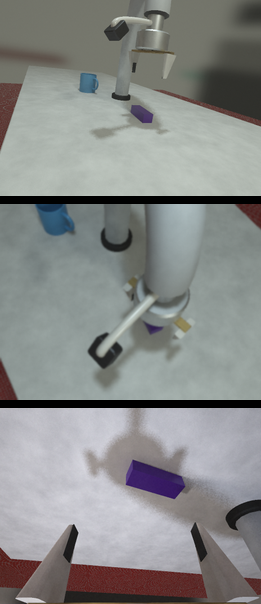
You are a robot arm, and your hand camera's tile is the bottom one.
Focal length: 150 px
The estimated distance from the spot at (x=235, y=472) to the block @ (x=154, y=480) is 0.148 metres.
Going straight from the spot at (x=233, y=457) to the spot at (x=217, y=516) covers 0.156 metres.
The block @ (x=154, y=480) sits 0.236 metres from the camera.
